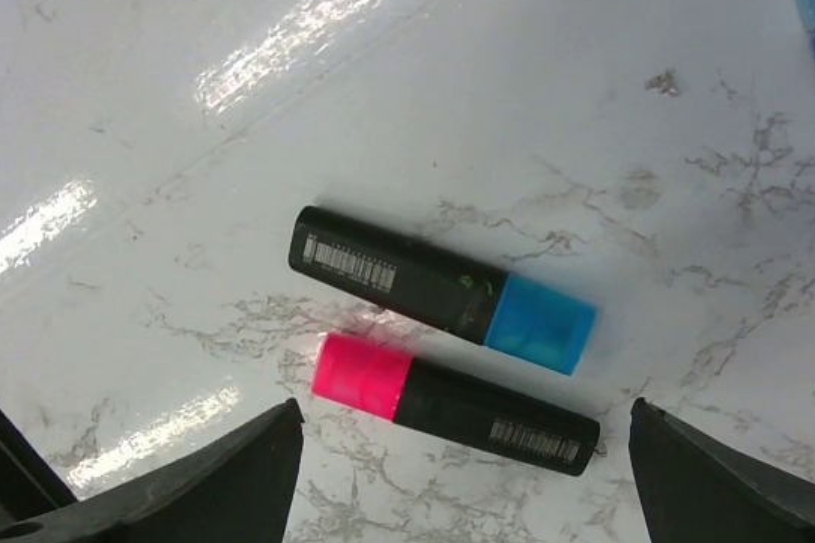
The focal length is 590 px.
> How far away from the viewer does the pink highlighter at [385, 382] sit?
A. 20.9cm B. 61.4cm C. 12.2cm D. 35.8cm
A.
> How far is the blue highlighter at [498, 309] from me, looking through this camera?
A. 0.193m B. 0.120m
A.
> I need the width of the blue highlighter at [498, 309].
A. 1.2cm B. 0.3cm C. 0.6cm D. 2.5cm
D.
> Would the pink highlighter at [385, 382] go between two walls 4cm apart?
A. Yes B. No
A.
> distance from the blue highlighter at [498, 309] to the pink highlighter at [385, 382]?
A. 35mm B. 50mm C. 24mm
B.
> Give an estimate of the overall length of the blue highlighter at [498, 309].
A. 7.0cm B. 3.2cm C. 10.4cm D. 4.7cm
C.
